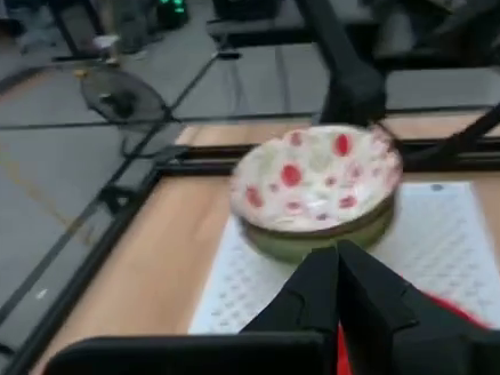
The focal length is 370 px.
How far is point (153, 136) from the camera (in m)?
2.573
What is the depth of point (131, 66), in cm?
389.8
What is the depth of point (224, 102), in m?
2.934
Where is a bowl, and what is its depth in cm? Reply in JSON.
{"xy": [314, 182], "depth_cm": 30.4}
